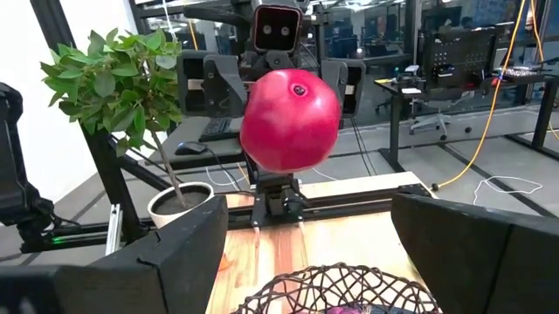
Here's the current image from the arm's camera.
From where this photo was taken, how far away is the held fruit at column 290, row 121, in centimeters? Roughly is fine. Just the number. 19
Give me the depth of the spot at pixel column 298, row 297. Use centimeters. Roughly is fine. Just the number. 40
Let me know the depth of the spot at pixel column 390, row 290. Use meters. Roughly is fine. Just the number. 0.42
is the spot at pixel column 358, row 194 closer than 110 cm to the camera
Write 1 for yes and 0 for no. 1
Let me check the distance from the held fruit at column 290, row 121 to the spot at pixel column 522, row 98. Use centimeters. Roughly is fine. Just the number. 483
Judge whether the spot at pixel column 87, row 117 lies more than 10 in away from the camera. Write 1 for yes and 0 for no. 1
